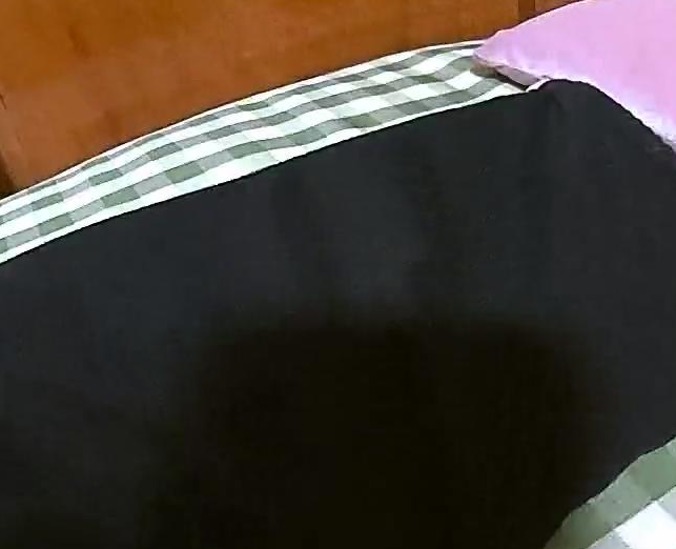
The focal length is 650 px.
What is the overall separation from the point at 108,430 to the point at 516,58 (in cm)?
26.1

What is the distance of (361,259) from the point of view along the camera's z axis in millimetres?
180

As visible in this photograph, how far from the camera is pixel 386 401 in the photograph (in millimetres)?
147

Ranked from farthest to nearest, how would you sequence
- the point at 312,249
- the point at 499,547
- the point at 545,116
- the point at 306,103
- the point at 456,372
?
the point at 306,103 → the point at 545,116 → the point at 312,249 → the point at 456,372 → the point at 499,547

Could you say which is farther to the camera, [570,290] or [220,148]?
[220,148]

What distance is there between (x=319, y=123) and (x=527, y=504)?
197 mm

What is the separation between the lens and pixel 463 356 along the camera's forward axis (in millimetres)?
157

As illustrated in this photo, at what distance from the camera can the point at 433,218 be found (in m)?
0.195

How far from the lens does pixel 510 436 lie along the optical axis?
14.2 cm

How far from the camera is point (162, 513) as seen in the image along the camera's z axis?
12.5cm

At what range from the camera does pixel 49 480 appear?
0.129 metres

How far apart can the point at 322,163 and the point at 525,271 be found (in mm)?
76

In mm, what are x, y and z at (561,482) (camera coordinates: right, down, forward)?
(53, 43, 136)

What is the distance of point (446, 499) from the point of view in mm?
130

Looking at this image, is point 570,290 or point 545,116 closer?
point 570,290

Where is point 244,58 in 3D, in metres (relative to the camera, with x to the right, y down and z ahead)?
(-0.049, -0.133, 0.377)

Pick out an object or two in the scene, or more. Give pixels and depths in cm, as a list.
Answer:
- pants [141,395]: 14.7 cm

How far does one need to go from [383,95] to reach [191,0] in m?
0.127
